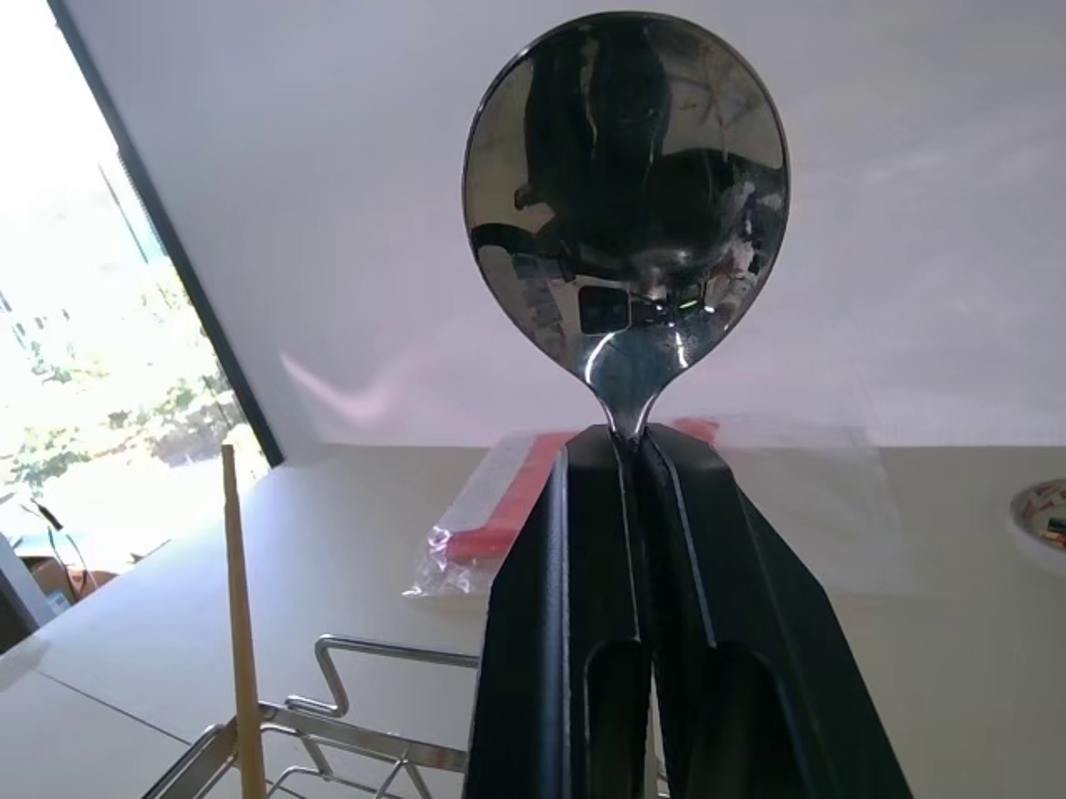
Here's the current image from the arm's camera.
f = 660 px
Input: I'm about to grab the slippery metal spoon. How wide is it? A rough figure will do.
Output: 2 inches
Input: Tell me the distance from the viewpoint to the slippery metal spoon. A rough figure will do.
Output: 4 inches
